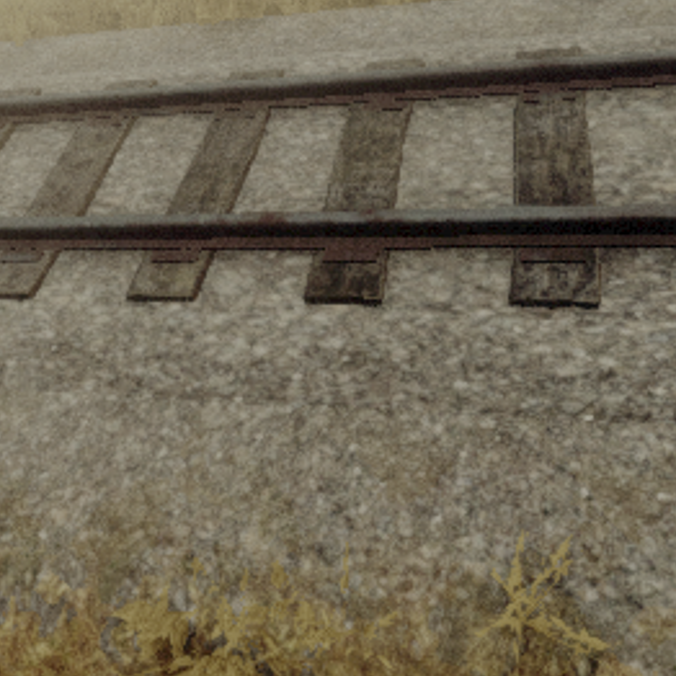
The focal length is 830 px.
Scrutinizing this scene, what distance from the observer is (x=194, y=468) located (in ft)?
13.4

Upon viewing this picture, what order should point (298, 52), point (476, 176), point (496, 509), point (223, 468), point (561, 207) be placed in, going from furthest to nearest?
point (298, 52) → point (476, 176) → point (561, 207) → point (223, 468) → point (496, 509)

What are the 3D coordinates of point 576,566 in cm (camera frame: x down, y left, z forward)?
(92, -95, 354)

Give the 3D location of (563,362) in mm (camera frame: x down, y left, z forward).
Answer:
(106, -1060, 4091)

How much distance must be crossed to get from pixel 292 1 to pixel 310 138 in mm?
3157

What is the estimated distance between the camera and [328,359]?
432cm

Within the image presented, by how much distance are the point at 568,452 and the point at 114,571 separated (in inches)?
85.0

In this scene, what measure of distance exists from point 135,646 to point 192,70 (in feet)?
15.1

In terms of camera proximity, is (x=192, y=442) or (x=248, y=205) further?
(x=248, y=205)

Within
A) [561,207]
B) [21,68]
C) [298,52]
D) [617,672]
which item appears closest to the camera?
[617,672]

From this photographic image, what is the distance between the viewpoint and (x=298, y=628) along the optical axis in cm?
364

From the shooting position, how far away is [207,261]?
4.85m

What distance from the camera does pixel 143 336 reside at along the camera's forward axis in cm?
459

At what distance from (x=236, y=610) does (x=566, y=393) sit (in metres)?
1.83

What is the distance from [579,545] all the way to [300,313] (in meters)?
1.81

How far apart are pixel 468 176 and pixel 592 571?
2518 millimetres

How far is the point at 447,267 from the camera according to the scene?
181 inches

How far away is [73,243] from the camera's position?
5.11 m

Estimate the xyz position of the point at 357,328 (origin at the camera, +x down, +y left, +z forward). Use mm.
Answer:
(-58, -82, 4374)

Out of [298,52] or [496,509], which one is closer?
[496,509]

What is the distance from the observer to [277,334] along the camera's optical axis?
4.44 meters

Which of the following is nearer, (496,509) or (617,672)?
(617,672)

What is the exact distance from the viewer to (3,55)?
778 centimetres
